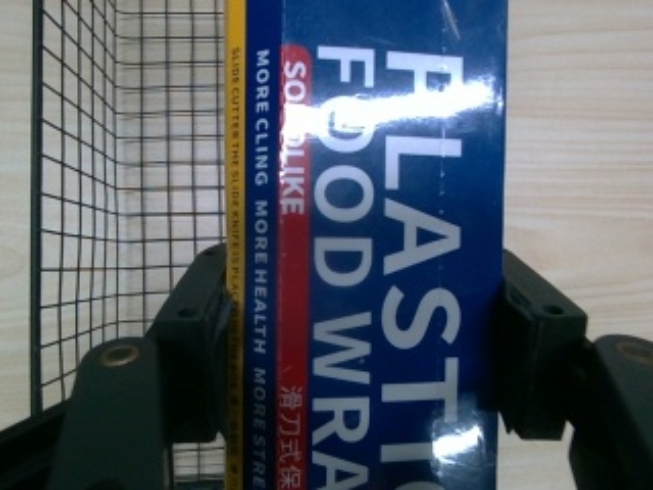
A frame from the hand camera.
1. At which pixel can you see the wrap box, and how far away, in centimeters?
376,243, 8 centimetres
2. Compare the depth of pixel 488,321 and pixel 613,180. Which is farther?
Pixel 613,180.
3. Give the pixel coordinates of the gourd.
Not visible.
